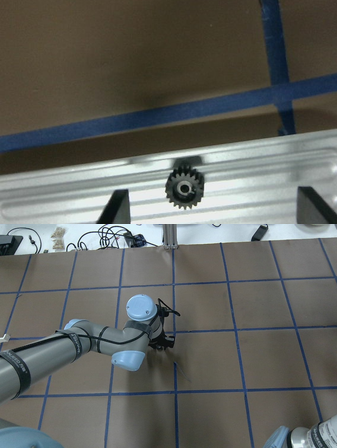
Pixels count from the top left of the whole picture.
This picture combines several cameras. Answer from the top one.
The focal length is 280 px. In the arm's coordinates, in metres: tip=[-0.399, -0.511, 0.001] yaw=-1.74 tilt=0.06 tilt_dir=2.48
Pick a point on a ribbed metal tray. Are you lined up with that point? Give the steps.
Ribbed metal tray: at (267, 167)
Going straight down, the gripper lands at: (211, 191)
Offset right in the picture ≈ 0.032 m
Offset up in the picture ≈ 0.016 m
Picture right, in the arm's axes = (cos(yaw), sin(yaw)) = (cos(-1.74), sin(-1.74)) = (-0.168, -0.986)
Picture up, in the arm's axes = (-sin(yaw), cos(yaw)) = (0.986, -0.168)
Move = offset right × picture right + offset up × picture up = 0.032 × (-0.168, -0.986) + 0.016 × (0.986, -0.168) = (0.010, -0.034) m
Target = tip + move = (-0.399, -0.511) + (0.010, -0.034) = (-0.389, -0.545) m
Distance to move = √(0.010² + (-0.034)²) = 0.035 m
Lined up (within 0.02 m)? 0.035 ≥ 0.02, so no
